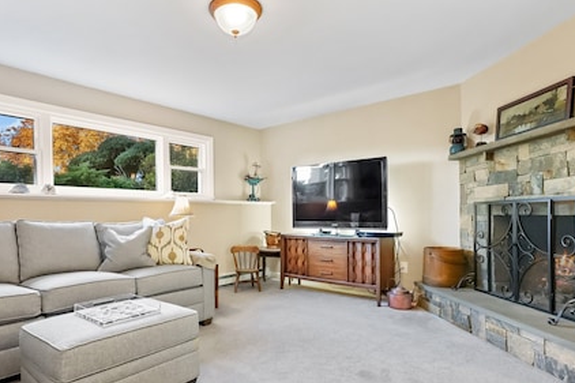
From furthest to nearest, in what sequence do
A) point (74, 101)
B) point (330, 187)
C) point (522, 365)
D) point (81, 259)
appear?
point (330, 187), point (74, 101), point (81, 259), point (522, 365)

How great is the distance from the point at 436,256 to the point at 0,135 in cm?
426

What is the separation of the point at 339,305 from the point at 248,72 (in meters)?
2.56

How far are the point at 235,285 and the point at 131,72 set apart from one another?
2771 millimetres

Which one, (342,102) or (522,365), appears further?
(342,102)

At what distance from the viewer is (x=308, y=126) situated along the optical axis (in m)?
5.14

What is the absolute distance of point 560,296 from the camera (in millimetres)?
2681

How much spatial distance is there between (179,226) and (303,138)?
2.50 meters

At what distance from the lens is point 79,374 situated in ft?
4.55

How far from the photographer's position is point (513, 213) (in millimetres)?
3033

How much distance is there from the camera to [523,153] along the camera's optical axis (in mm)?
3065

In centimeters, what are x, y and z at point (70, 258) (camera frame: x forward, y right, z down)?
(272, -181, 56)

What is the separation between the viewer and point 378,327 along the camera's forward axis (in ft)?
9.91

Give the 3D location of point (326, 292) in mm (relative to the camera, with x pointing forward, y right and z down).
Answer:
(4372, 473, 1291)

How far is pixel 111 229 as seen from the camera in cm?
308

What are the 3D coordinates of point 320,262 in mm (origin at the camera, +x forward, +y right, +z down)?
(4193, 384, 870)

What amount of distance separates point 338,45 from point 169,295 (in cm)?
249

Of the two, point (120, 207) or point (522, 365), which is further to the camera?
point (120, 207)

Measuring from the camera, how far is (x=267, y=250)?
186 inches

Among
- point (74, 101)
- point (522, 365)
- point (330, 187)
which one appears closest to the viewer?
point (522, 365)

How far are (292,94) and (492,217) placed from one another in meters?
2.39

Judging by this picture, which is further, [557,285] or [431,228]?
[431,228]

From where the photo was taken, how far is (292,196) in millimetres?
4865
